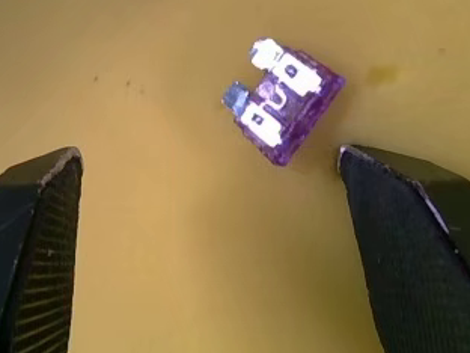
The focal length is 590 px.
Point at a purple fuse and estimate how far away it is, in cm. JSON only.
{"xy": [282, 112], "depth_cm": 10.2}
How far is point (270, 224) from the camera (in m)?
0.105
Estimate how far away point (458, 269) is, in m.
0.067
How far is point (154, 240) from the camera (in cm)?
11.9
